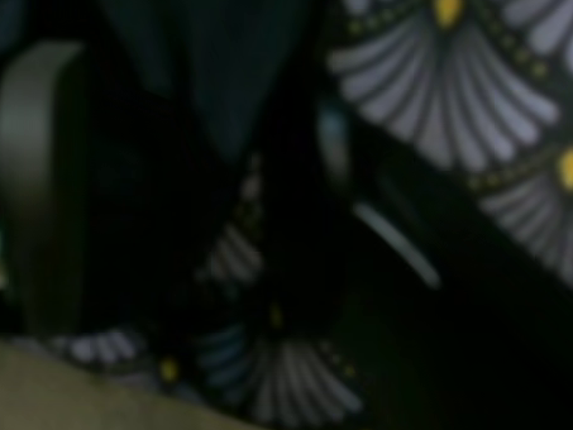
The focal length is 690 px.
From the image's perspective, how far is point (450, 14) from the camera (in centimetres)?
10.0

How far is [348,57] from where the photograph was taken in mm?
100

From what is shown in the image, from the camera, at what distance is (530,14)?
0.319ft

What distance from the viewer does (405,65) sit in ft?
0.336

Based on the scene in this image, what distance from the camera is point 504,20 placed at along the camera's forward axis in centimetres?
9.8

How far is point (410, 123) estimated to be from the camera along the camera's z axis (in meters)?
0.104

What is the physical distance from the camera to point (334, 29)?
0.099 meters

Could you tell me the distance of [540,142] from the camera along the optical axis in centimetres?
10.1

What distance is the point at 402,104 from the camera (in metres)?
0.104
